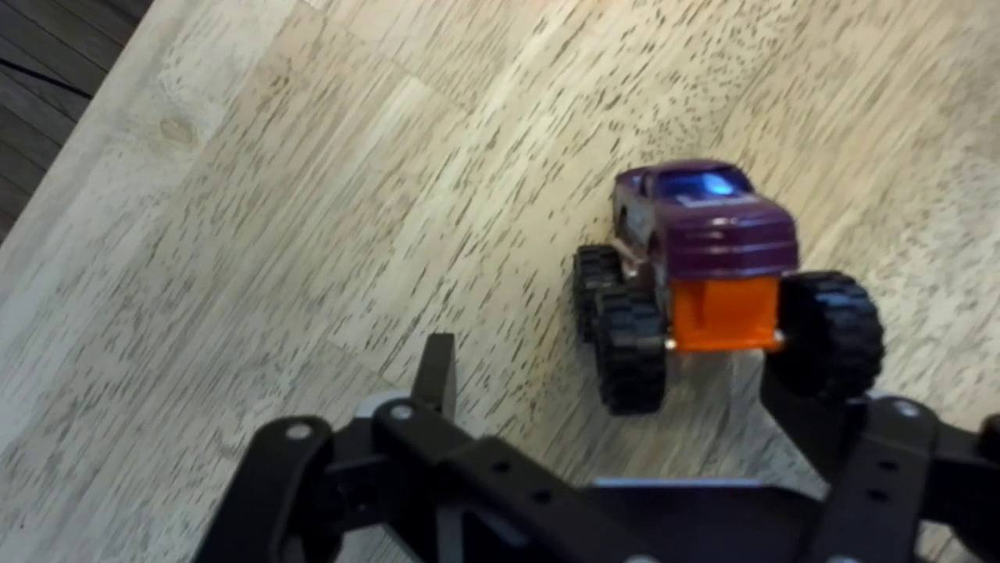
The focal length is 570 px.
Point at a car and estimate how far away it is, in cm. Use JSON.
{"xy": [709, 274], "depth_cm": 11.7}
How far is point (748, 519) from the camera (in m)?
0.09
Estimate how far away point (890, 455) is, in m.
0.09
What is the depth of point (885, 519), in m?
0.08
